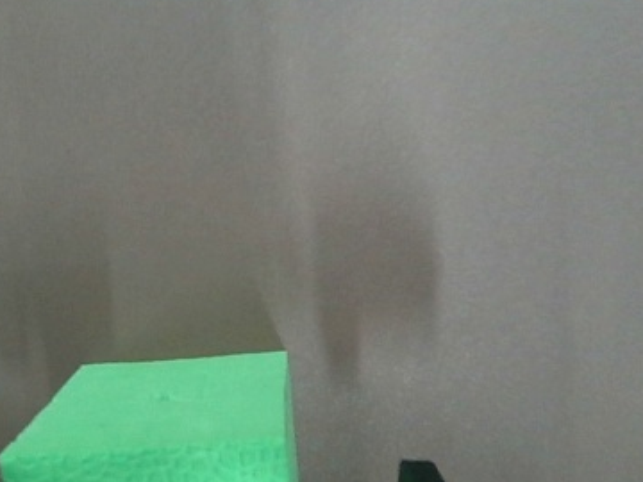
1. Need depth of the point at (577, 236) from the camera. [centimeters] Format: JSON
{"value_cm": 19.6}
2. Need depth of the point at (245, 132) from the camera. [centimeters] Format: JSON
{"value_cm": 18.8}
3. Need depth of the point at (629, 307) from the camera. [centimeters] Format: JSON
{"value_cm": 19.9}
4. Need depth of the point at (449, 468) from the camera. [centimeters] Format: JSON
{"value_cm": 20.3}
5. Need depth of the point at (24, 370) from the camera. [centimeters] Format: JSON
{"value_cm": 19.3}
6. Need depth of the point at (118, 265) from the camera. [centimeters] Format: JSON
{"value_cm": 19.1}
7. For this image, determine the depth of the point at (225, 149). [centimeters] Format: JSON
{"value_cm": 18.8}
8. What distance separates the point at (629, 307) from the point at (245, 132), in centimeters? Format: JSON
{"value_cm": 11.5}
